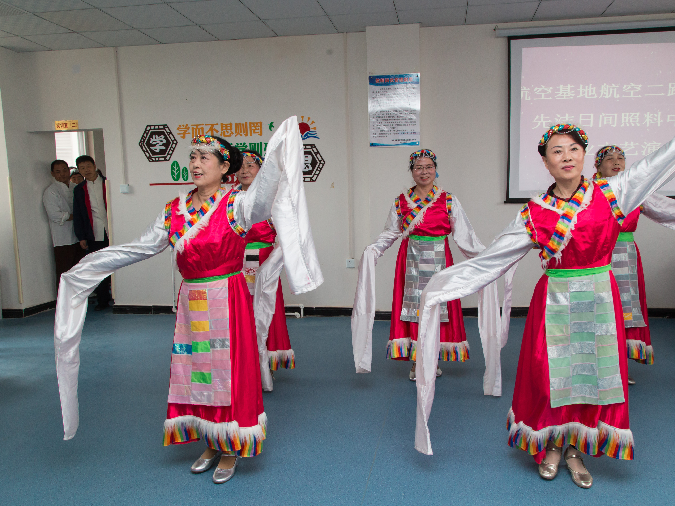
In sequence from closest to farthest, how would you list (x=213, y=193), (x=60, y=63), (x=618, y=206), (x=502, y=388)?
1. (x=618, y=206)
2. (x=213, y=193)
3. (x=502, y=388)
4. (x=60, y=63)

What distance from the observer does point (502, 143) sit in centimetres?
485

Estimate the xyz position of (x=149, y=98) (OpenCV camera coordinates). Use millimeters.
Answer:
(-2096, -1735, 5526)

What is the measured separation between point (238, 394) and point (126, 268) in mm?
4053

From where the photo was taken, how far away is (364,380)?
3.40 meters

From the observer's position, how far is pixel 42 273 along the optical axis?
19.6 feet

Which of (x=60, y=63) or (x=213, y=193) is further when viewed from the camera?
(x=60, y=63)

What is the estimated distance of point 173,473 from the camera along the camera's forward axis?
2357 millimetres

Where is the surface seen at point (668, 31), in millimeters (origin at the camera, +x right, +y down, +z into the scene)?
(3160, -2110, 4419)

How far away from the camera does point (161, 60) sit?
17.9 feet

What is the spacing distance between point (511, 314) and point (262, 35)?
3.99 m

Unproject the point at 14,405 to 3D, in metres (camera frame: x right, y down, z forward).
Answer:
(-2.10, 0.99, 3.26)

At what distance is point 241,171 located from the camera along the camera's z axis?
3336 millimetres

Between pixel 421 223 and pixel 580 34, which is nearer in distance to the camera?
pixel 421 223

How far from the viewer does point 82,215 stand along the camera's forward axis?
594 centimetres

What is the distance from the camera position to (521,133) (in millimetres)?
4781

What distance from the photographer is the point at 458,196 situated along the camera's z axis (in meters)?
4.98

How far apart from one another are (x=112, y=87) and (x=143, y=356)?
3.20 metres

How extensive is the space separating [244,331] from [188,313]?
0.28 m

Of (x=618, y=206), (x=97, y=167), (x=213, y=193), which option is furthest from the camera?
(x=97, y=167)

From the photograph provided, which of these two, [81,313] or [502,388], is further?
[502,388]

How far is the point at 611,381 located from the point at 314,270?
134 centimetres

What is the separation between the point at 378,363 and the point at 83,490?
2.11 metres
